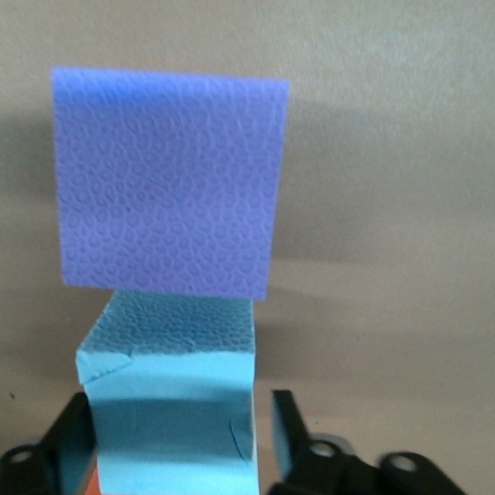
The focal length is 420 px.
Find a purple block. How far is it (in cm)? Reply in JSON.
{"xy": [169, 156], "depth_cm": 10.9}
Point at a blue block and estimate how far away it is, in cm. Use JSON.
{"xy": [167, 360], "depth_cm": 12.8}
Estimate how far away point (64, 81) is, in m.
0.105
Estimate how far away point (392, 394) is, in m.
0.202
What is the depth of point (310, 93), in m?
0.159
